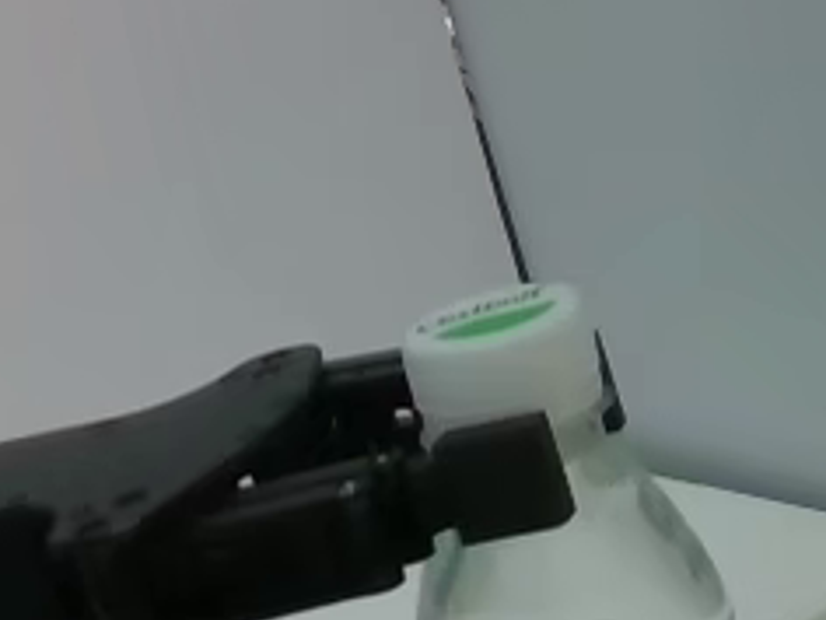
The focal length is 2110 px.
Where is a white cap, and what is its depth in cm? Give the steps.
Position in the image: (502, 352)
Opposite edges: (411, 379), (593, 342)
Size in the image = sqrt((593 - 411)^2 + (379 - 342)^2) = 186 px
Physical size: about 3.2 cm
Distance from the camera = focal length * physical size / size in the image = 2110 * 3.2 / 186 = 36.3 cm
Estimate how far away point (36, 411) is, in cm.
82.0
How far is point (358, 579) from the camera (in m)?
0.347
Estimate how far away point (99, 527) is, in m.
0.339
